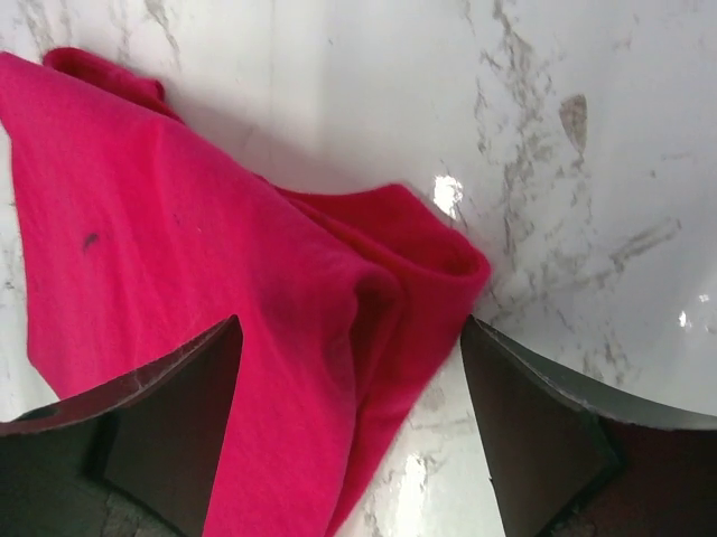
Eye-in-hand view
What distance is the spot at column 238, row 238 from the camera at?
156 mm

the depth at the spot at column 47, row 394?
360 mm

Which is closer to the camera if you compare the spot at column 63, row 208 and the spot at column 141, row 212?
the spot at column 141, row 212

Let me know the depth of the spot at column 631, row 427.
60 mm

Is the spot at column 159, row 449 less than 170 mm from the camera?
yep

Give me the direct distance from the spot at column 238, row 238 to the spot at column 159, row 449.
84 mm

